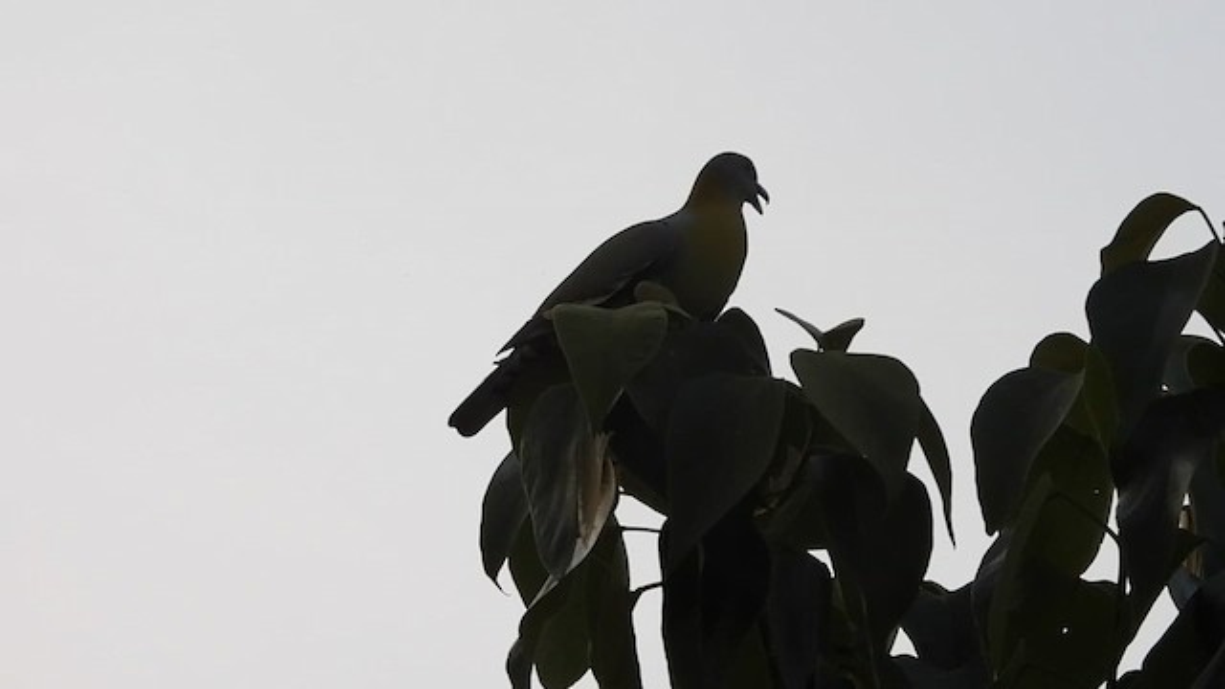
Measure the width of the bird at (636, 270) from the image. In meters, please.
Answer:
Somewhere near 0.10 m.
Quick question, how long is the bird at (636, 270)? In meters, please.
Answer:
0.32 m end to end.
